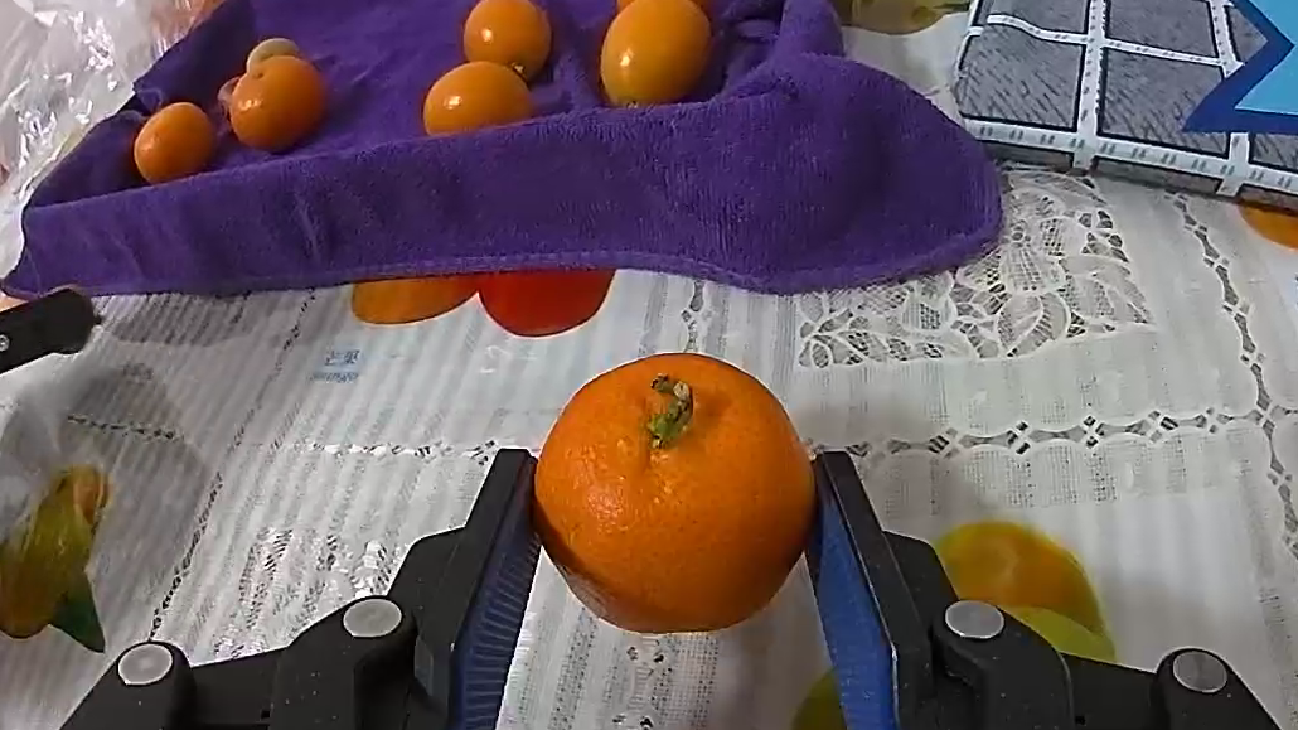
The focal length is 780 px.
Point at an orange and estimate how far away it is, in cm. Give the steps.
Pixel: (674, 470)
Endpoints: (534, 493), (813, 493)
Size in pixels = 813 - 534 = 279 px
Physical size ≈ 4.0 cm
Distance from the camera = focal length · physical size / size in pixels = 780 · 4.0 / 279 = 11.2 cm
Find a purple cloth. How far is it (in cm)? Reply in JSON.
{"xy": [808, 169], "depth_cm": 16.5}
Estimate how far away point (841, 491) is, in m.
0.104
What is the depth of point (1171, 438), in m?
0.125
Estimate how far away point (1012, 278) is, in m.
0.162
